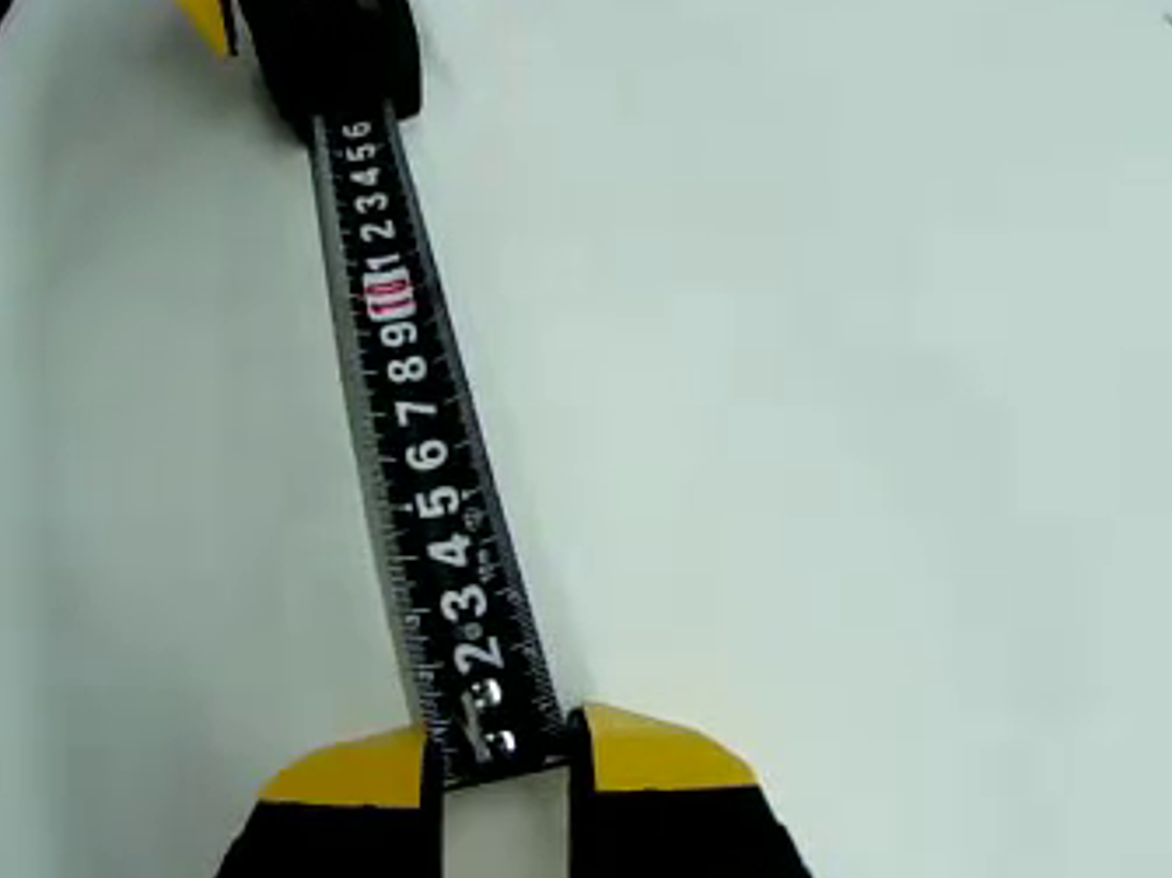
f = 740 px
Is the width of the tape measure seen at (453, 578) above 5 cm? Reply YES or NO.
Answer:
NO
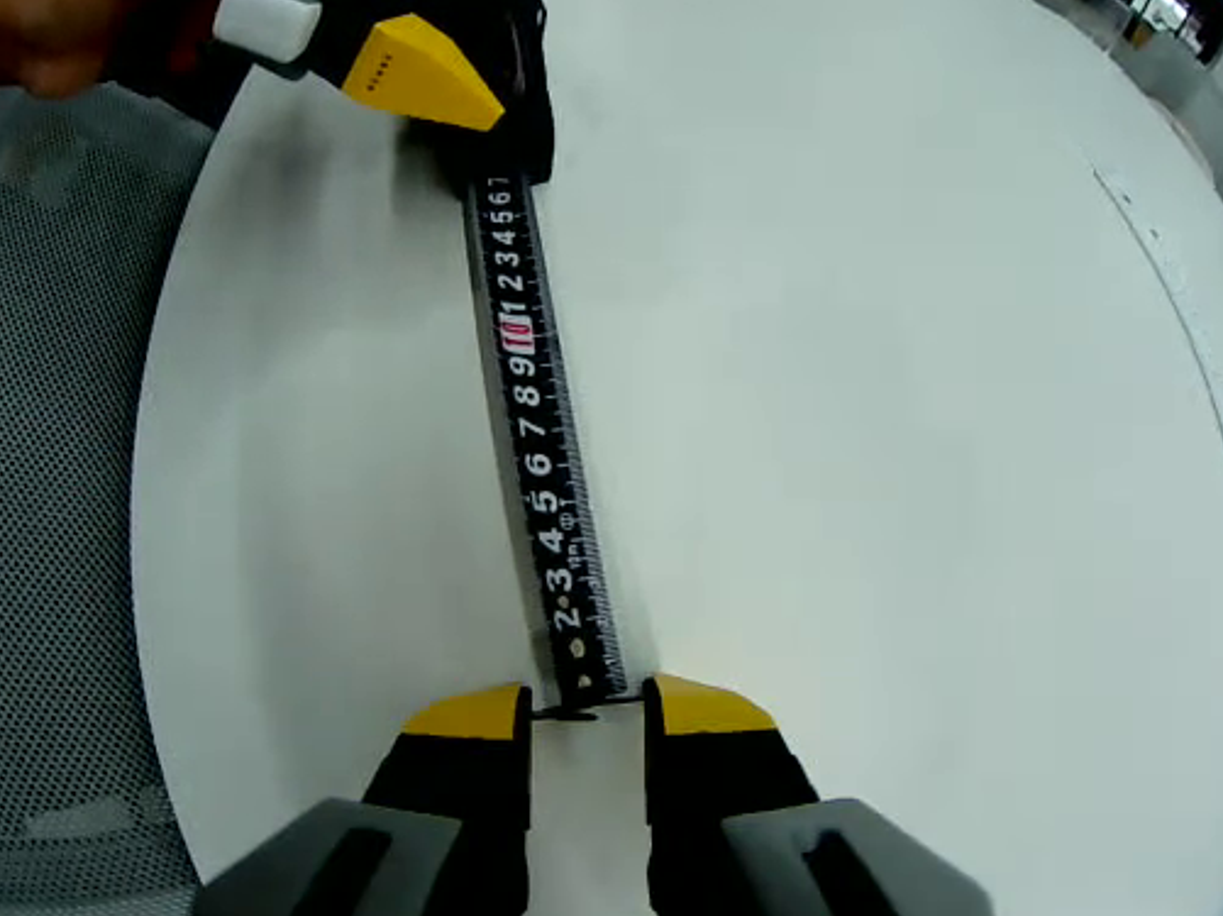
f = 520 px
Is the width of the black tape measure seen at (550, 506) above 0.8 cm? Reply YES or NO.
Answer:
YES
